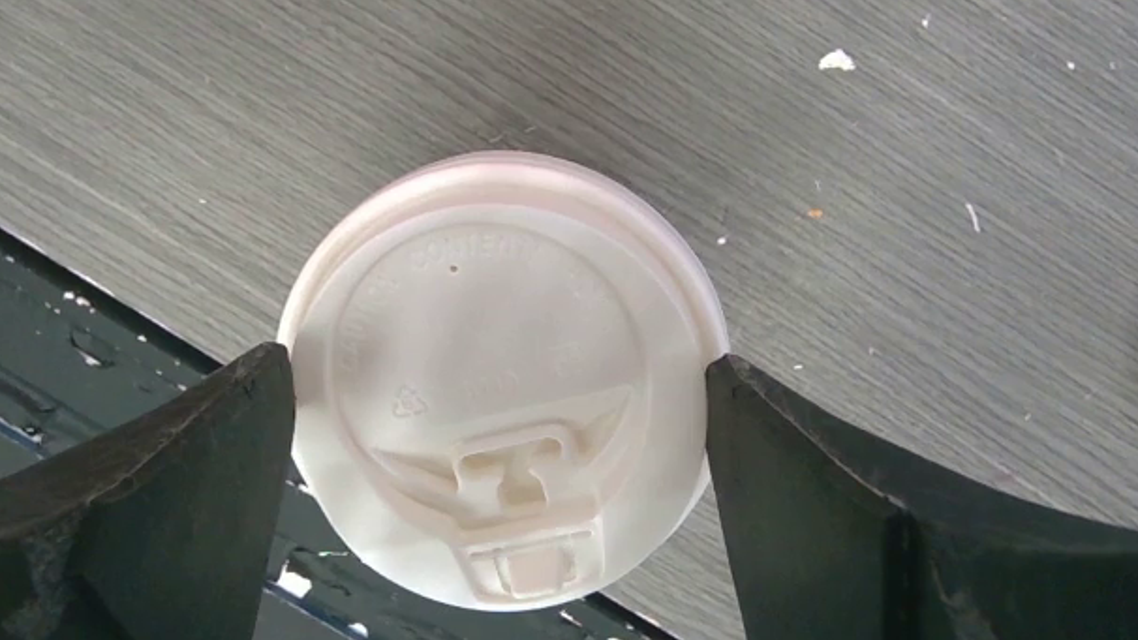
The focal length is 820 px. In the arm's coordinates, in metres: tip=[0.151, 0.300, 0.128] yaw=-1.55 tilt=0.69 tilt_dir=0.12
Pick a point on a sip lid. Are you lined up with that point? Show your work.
Sip lid: at (500, 331)
Spot straight below the gripper: (499, 373)
Offset right in the image ~ 0.000 m
Offset up in the image ~ 0.008 m
Image right, in the arm's axes = (cos(yaw), sin(yaw)) = (cos(-1.55), sin(-1.55)) = (0.021, -1.000)
Image up, in the arm's axes = (-sin(yaw), cos(yaw)) = (1.000, 0.021)
Move = offset right * image right + offset up * image up = 0.000 * (0.021, -1.000) + 0.008 * (1.000, 0.021) = (0.008, 0.000) m
Goal = tip + move = (0.151, 0.300) + (0.008, 0.000) = (0.159, 0.300) m
Distance to move = sqrt(0.008**2 + 0.000**2) = 0.008 m
Lined up (within 0.02 m)? 0.008 < 0.02, so yes
